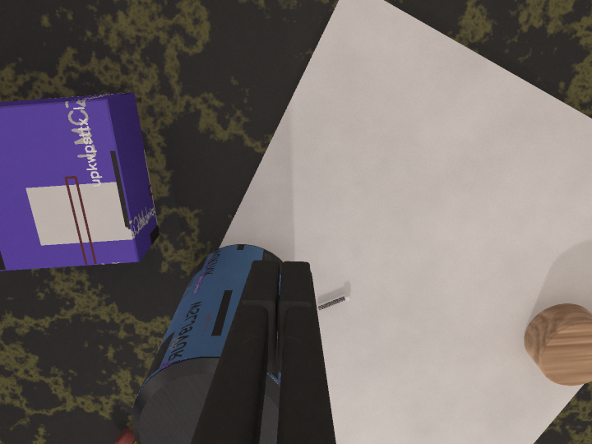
From this vantage point, how far off is the cylinder @ <561, 344>? -> 11.4 inches.
Report the depth value at the box @ <73, 182>. -> 9.4 inches.
In terms of distance from the camera, does the can @ <200, 352> exceed pixel <502, 427>? Write 1 for yes and 0 for no. -> 0
Guess how far the bolt @ <335, 302> is from the lens. -> 11.9 inches.
Could you figure out which of pixel <427, 321> and pixel <344, 94> is farther away? -> Pixel <427, 321>.
For this image, determine the depth of pixel <468, 423>. -> 13.3 inches.
